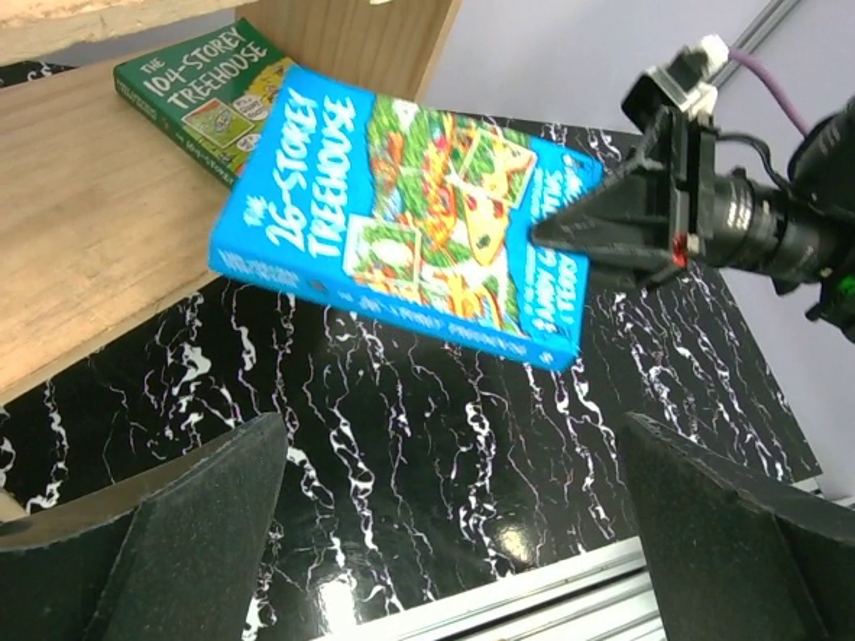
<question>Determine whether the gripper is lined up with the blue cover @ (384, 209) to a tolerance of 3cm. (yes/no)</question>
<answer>No</answer>
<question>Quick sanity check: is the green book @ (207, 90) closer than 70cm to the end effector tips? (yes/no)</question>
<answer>Yes</answer>
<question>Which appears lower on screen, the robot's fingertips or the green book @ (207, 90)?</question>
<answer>The robot's fingertips</answer>
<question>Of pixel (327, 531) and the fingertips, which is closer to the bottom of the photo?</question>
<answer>Pixel (327, 531)</answer>
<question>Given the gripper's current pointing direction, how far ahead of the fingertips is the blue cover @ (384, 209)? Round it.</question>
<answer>17cm</answer>
